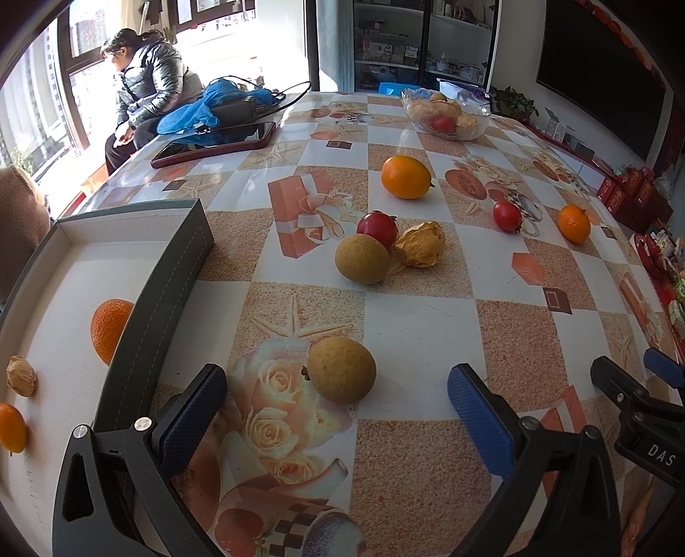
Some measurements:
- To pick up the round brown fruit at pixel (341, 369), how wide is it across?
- 0.028 meters wide.
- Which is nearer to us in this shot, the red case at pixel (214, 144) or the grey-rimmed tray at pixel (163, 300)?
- The grey-rimmed tray, by the look of it.
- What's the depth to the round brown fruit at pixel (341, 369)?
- About 0.092 meters.
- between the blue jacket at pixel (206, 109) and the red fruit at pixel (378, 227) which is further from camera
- The blue jacket is further.
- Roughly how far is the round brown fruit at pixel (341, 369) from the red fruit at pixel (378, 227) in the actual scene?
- About 0.083 meters, straight-line.
